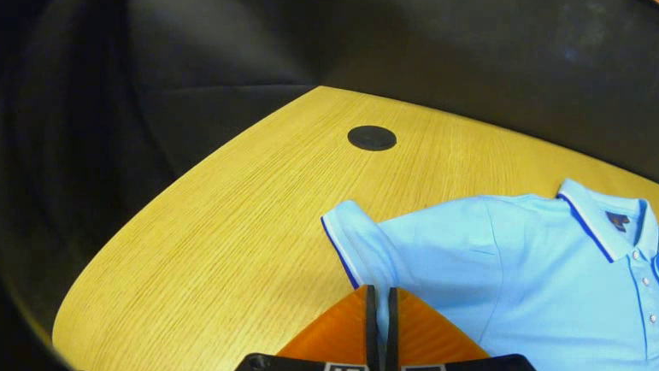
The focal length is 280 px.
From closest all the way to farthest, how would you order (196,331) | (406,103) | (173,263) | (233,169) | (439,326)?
1. (439,326)
2. (196,331)
3. (173,263)
4. (233,169)
5. (406,103)

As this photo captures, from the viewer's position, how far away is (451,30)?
0.266 m

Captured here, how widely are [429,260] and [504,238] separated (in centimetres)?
6.7

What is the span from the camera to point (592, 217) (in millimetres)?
169

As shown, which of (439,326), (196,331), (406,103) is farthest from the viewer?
(406,103)

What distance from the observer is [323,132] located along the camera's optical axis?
28.7 cm

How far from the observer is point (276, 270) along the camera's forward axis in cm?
15.9

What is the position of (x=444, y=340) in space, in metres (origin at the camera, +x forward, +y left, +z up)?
(0.083, -0.040, -0.069)

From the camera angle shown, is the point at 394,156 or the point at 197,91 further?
the point at 197,91

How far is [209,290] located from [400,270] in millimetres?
117

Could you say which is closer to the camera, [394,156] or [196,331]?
[196,331]

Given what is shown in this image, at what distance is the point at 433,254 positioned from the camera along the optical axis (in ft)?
0.555

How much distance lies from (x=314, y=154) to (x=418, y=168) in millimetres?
100

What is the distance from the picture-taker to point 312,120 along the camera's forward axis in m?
0.307

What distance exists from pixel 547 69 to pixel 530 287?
30.4 centimetres

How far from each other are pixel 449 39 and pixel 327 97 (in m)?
0.188

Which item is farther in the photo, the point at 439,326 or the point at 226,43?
the point at 226,43

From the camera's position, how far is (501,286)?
0.470ft

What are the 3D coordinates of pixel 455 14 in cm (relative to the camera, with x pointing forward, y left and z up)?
(24.8, -14.1, 24.3)

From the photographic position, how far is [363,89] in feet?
1.243

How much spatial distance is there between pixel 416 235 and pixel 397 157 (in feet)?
0.345

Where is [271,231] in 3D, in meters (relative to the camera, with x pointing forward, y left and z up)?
(0.181, 0.040, -0.035)

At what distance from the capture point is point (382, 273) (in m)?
0.150
